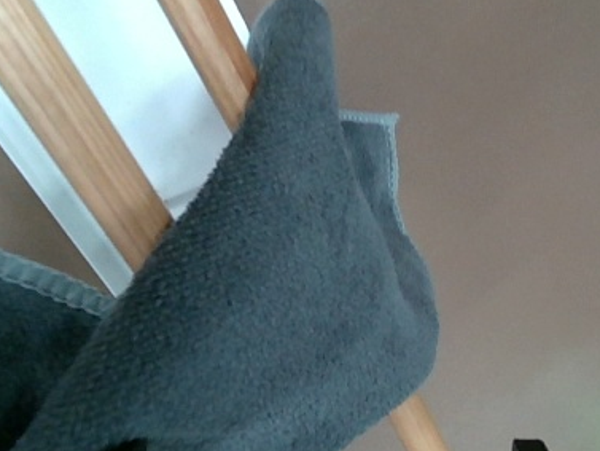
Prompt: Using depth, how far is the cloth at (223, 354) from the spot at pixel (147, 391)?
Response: It comes to 1.9 cm.

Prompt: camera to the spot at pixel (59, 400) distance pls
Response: I'd say 13.9 cm.

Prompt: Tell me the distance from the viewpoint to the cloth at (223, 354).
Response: Around 15.0 cm.

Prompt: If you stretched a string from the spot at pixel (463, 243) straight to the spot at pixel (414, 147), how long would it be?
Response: I'd say 6.5 cm.

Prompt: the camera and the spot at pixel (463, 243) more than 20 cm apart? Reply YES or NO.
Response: YES

